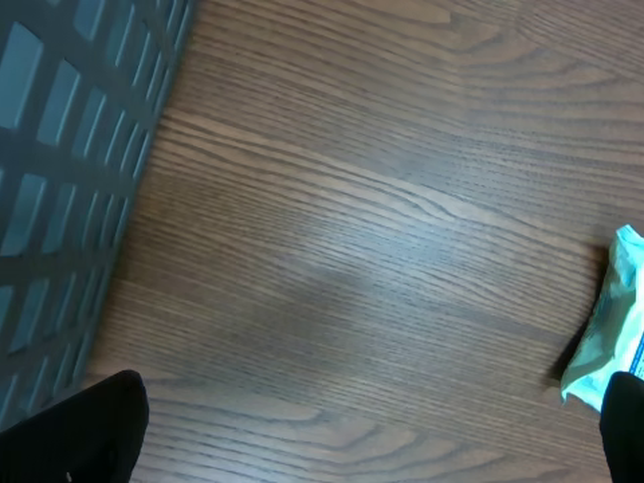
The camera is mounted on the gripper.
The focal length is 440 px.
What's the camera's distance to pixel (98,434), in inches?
3 in.

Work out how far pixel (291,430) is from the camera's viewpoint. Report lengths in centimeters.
29 cm.

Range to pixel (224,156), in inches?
11 in.

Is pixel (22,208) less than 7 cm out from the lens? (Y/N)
N.

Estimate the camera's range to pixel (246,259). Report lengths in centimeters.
29 cm.

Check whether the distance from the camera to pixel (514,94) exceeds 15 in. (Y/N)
N.

